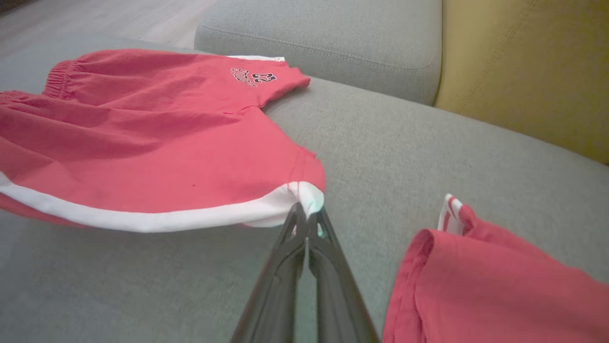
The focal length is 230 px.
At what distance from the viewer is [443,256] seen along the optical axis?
0.497ft

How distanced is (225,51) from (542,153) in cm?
58.6

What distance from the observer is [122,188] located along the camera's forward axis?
0.187 meters

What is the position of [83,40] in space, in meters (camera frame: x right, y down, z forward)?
(-0.407, -0.275, 0.406)

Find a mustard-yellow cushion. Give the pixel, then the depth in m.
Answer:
(523, 72), 0.325 m

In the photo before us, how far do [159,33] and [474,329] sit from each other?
5.097 ft

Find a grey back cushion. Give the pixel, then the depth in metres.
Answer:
(333,43), 0.458 metres

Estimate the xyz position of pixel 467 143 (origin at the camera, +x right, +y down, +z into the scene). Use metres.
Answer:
(0.197, -0.057, 0.282)

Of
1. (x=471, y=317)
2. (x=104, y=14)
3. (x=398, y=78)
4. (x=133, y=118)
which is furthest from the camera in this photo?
(x=104, y=14)

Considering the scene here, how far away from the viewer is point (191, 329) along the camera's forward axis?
0.167m

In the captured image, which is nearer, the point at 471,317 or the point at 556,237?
the point at 471,317

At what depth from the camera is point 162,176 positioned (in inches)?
7.85

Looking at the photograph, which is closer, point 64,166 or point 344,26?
point 64,166

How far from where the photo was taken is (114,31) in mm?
1129

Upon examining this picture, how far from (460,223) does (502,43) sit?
32.3 centimetres

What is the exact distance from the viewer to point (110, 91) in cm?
25.0

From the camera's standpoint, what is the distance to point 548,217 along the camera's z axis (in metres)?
0.227

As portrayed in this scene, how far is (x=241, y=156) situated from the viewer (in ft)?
0.672

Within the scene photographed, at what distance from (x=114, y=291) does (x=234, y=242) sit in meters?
0.098
